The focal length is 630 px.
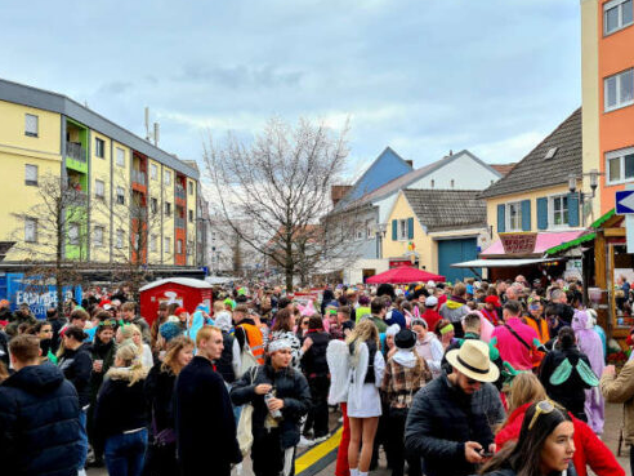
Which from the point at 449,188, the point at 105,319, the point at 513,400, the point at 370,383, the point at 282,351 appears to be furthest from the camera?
the point at 449,188

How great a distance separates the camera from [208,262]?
72180 millimetres

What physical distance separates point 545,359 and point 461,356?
2.82 metres

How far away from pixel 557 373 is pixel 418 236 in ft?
105

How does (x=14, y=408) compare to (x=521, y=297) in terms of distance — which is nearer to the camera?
(x=14, y=408)

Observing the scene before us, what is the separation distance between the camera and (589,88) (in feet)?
77.5

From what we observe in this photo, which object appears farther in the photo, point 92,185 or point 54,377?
point 92,185

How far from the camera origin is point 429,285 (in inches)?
715

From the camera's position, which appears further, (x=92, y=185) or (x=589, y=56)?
(x=92, y=185)

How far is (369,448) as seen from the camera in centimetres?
677

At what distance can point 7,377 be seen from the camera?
5.18 m

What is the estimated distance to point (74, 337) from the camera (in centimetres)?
718

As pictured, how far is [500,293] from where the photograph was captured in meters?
15.6

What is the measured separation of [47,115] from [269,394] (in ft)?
123

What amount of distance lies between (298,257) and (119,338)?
1219cm

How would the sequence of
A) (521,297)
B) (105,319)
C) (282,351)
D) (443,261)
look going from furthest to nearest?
(443,261) → (521,297) → (105,319) → (282,351)

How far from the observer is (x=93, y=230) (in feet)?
120

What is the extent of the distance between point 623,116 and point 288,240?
520 inches

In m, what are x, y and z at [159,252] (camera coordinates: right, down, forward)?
(-12.62, 1.14, 51.04)

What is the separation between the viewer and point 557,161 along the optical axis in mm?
26554

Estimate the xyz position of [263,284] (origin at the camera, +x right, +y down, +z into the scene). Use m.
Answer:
(-2.01, 1.76, 23.94)

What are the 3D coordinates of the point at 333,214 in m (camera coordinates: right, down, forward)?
(0.53, -0.74, 20.17)

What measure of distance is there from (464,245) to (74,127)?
26.1 m
